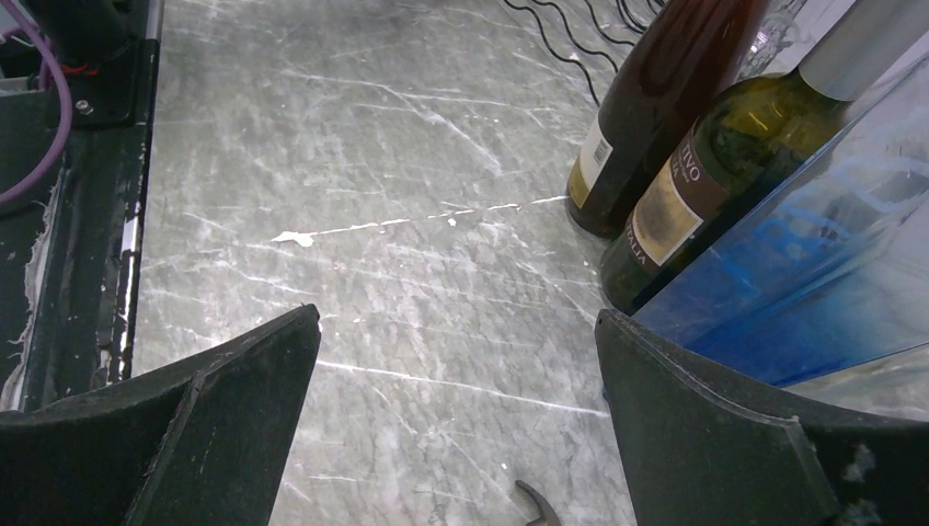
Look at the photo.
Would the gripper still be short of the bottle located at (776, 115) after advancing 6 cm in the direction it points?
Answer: Yes
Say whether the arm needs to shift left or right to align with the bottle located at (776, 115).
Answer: Right, that's it.
